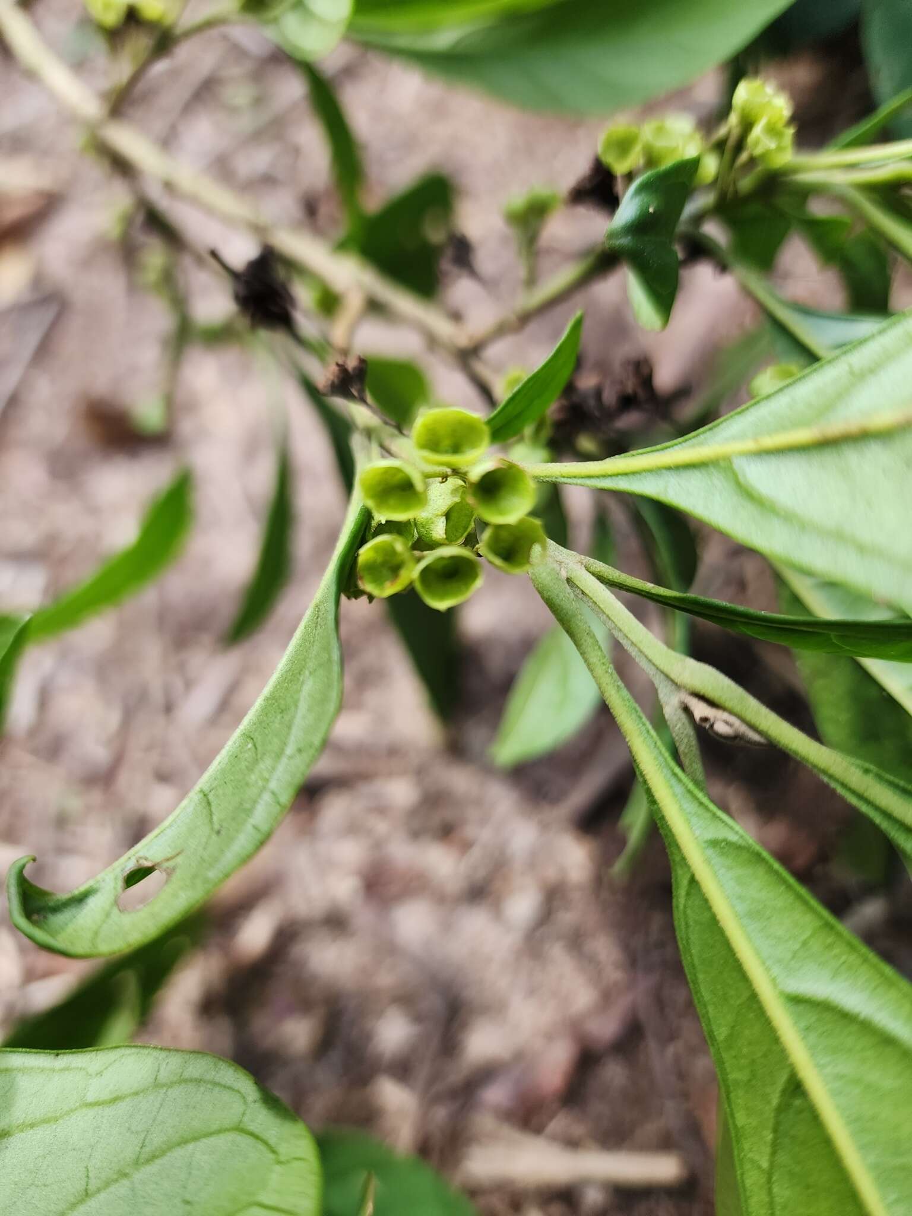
Measured from the camera, point 563,16 sits behind the green unripe fruit seen at 450,437 by 1.9 inches.
The cluster of green fruit seen at 445,513 has a depth from the camera of 3.7 inches.
Point 493,492 appears at a camera distance of 3.5 inches.
From the look of it, point 905,374 is 3.4 inches from the camera.
Along the camera's viewing axis, point 465,450 is 3.6 inches out.
